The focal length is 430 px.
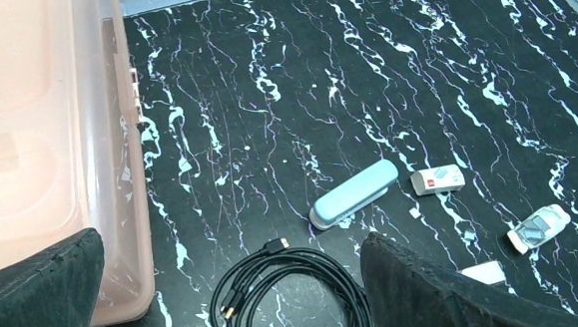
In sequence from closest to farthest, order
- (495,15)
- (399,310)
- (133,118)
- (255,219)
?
(399,310) → (133,118) → (255,219) → (495,15)

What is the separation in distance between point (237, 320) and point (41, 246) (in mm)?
237

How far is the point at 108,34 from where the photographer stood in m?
0.40

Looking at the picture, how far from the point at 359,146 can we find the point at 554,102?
0.998 feet

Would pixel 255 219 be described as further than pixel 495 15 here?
No

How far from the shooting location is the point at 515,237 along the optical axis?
0.53m

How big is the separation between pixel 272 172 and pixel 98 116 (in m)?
0.25

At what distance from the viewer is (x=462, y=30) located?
2.289 feet

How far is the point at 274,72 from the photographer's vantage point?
1.962ft

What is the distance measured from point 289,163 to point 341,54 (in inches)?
7.77

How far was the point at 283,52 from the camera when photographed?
618 mm

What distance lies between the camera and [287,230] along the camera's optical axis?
492 millimetres

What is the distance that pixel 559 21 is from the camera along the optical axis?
2.437ft

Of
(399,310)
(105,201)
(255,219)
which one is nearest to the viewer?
(399,310)

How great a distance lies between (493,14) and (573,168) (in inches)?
10.77

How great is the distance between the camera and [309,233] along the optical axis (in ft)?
1.62

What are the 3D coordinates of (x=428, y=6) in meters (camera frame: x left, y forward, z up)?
(-0.213, 0.711, 0.243)

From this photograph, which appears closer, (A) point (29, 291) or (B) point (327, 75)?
(A) point (29, 291)

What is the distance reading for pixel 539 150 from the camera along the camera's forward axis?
611 millimetres

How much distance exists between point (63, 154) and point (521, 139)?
1.877 ft

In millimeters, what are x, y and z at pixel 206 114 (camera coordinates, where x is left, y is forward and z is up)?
(107, 547, 63)

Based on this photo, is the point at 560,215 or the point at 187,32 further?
the point at 187,32

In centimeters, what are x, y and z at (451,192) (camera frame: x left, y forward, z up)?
(-19.7, 55.5, -3.7)
